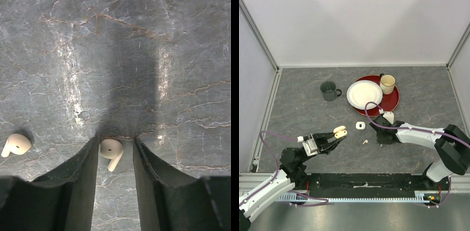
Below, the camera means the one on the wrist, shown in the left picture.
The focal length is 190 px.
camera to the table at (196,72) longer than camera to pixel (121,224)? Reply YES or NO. NO
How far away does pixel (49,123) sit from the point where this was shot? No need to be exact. About 15 cm
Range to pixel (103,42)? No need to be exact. About 12 cm
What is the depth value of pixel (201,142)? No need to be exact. About 15 cm
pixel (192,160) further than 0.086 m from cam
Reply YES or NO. YES
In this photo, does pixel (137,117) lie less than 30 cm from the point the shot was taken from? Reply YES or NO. YES
